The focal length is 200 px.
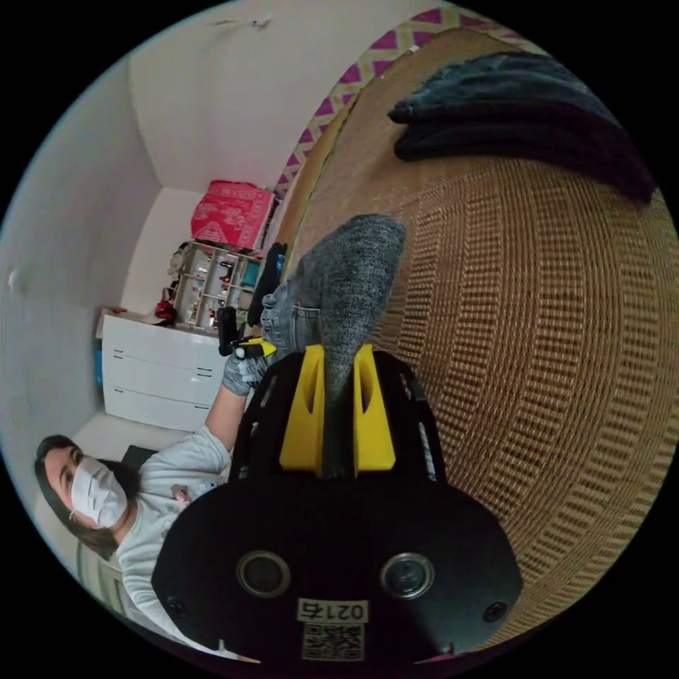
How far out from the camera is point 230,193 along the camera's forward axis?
2.275 meters

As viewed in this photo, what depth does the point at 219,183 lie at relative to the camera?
217.5 cm

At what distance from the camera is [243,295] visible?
10.128ft

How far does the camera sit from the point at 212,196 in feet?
7.327

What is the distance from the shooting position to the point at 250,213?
2450mm

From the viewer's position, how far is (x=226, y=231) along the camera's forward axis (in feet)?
8.127
